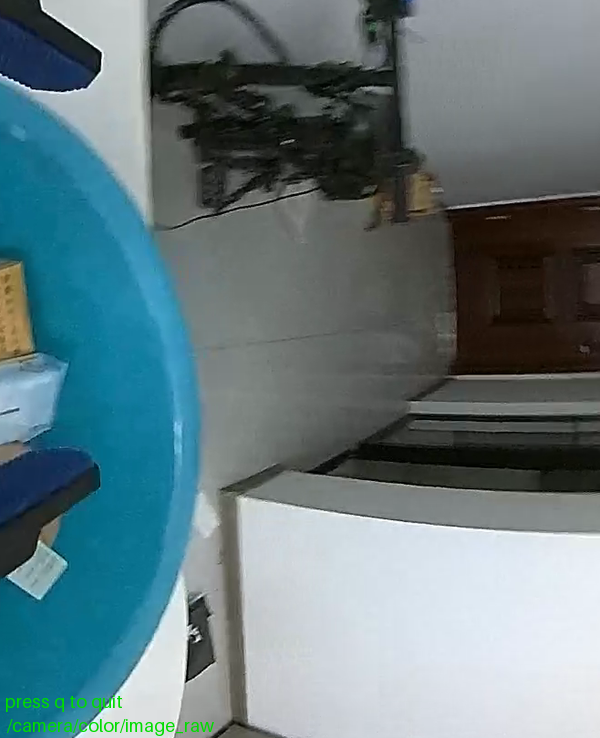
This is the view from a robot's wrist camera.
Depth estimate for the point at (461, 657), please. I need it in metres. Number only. 1.39
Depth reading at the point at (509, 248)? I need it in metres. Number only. 3.77
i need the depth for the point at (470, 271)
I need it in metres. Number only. 3.94
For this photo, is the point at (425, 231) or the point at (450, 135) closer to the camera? point at (450, 135)
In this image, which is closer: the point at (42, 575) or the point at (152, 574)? point at (42, 575)
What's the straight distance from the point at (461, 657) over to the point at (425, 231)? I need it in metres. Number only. 2.73
